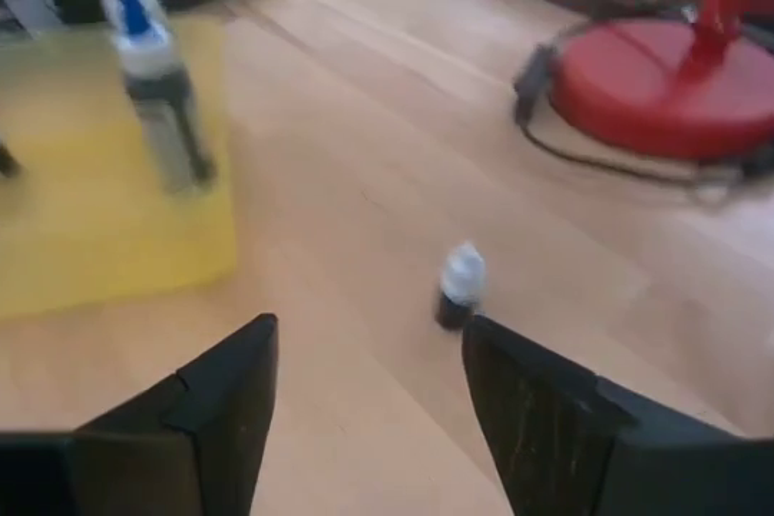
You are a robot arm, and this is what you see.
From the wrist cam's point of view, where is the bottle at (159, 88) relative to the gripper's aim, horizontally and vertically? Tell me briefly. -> About 9.8 cm left and 5.3 cm up.
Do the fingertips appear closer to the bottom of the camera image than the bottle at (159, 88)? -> Yes.
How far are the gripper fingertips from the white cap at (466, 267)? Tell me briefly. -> Approximately 9.4 cm.
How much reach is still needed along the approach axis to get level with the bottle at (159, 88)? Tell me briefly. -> Close to 14.7 cm.
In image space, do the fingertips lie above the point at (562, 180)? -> No.
